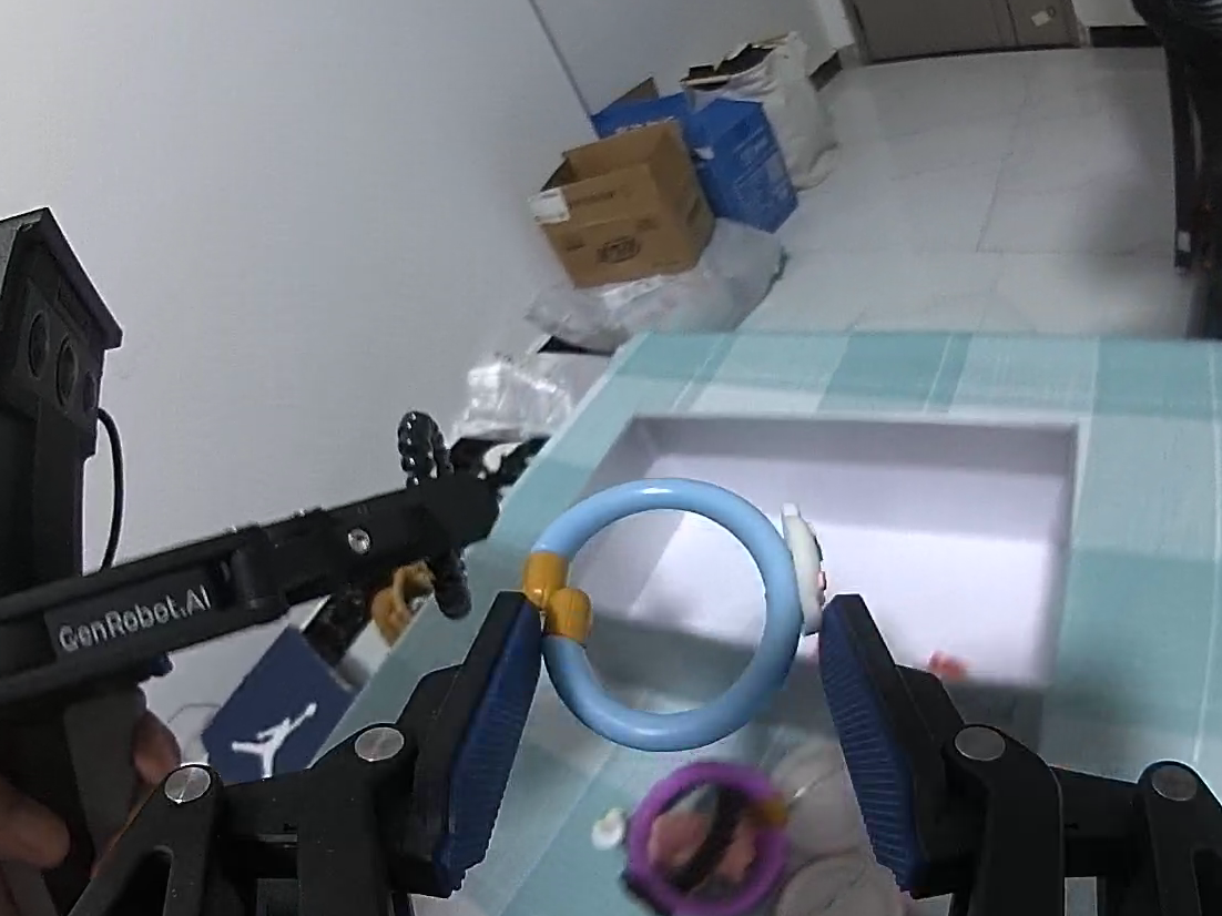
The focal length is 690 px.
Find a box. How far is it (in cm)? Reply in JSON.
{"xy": [623, 210], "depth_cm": 113.1}
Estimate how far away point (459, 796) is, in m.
0.071
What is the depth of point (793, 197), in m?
1.494
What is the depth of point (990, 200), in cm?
124.7
